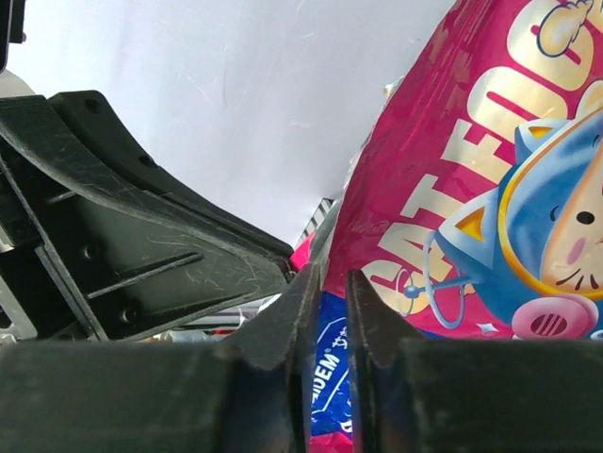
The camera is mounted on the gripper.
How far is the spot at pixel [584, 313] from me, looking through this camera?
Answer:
Depth: 6.3 in.
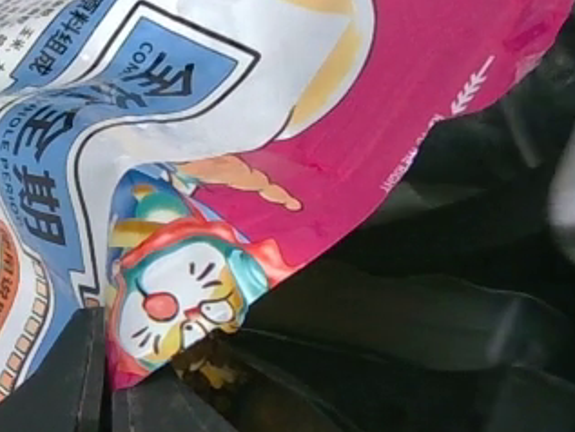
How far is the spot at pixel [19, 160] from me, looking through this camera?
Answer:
Depth: 5.8 in.
